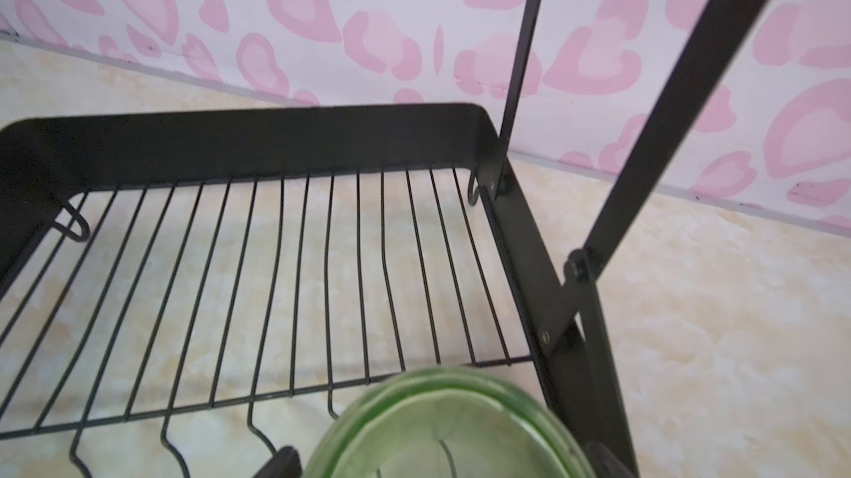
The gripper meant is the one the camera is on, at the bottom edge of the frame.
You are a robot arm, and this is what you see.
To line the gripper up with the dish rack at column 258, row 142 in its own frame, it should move 11.9 centimetres left and 4.6 centimetres up.
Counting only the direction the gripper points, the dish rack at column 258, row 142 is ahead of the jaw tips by 18.1 centimetres.
